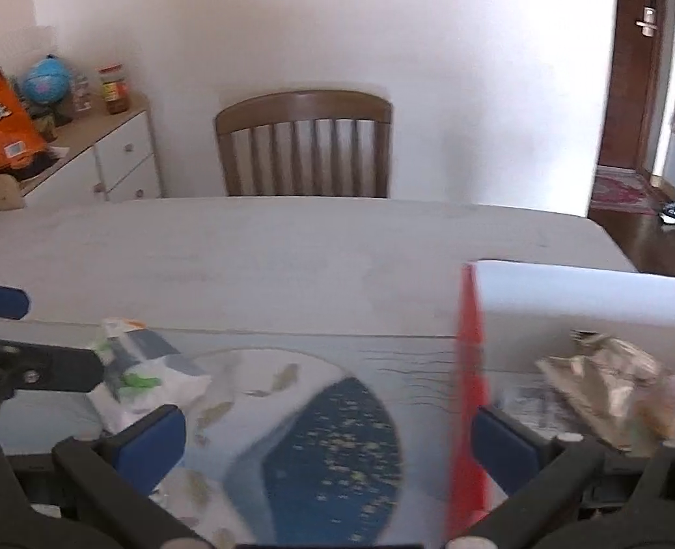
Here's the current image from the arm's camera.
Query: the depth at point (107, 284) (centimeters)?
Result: 53.7 cm
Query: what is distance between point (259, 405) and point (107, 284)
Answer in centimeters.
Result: 28.1 cm
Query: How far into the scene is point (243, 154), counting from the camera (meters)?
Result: 1.236 m
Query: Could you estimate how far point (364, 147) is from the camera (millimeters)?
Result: 1249 mm
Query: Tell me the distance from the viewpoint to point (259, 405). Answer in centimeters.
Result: 38.1 cm
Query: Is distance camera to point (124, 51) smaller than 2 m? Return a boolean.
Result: true
